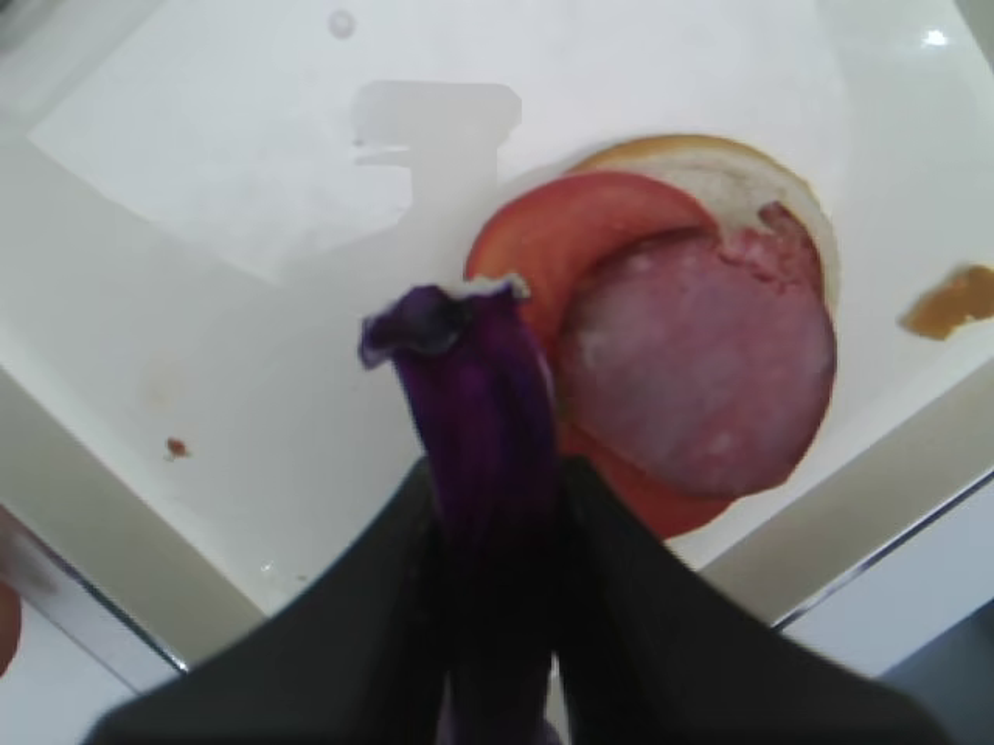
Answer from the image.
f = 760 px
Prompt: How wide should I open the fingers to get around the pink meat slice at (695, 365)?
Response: roughly 60 millimetres

